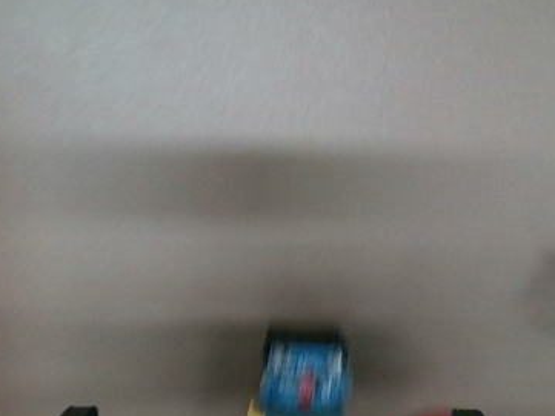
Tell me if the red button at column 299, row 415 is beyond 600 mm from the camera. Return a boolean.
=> false
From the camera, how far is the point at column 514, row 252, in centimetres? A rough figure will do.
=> Approximately 27 cm.
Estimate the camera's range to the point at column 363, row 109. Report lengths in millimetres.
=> Its depth is about 248 mm.
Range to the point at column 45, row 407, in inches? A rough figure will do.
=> Roughly 10 in from the viewpoint.
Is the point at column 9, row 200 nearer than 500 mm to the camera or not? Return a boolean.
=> true
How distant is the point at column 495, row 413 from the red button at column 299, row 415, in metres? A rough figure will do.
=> 0.11 m
